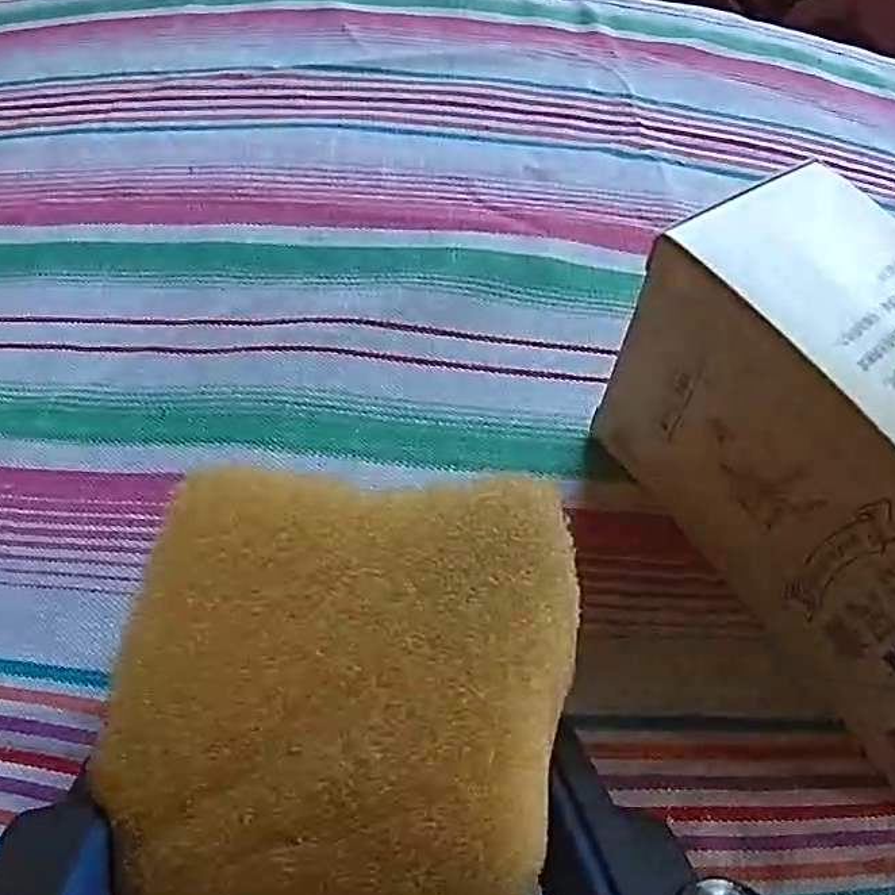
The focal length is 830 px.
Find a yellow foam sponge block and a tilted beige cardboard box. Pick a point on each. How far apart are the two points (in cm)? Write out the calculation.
Yellow foam sponge block: pixel (338, 707), depth ≈ 9.2 cm
Tilted beige cardboard box: pixel (876, 490), depth ≈ 9.6 cm
Difference across the image ≈ 7.8 cm
Depth difference = 9.6 − 9.2 = 0.4 cm
Total distance = √(difference across the image² + depth difference²) = √(7.8² + 0.4²) = 7.8 cm
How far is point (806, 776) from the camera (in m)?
0.118
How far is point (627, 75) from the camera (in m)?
0.216
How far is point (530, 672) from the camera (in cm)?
9.2
